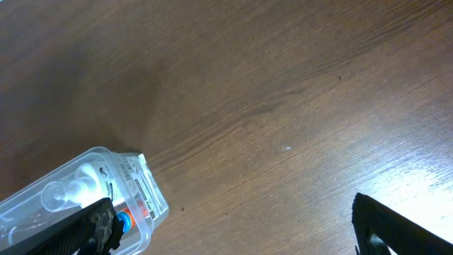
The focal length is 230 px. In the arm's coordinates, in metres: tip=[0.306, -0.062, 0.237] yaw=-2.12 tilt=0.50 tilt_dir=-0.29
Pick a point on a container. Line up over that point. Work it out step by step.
Container: at (104, 173)
Spot straight below the gripper: (248, 160)
Error right in the picture ≈ -0.170 m
Error up in the picture ≈ -0.012 m
Picture right, in the arm's axes = (cos(yaw), sin(yaw)) = (cos(-2.12), sin(-2.12)) = (-0.522, -0.853)
Picture up, in the arm's axes = (-sin(yaw), cos(yaw)) = (0.853, -0.522)
Move = error right · picture right + error up · picture up = -0.170 · (-0.522, -0.853) + (-0.012) · (0.853, -0.522) = (0.079, 0.151) m
New position = tip + move = (0.306, -0.062) + (0.079, 0.151) = (0.385, 0.089) m
Distance to move = √(0.079² + 0.151²) = 0.170 m
Lined up before the move (within 0.02 m)? 0.170 ≥ 0.02, so no
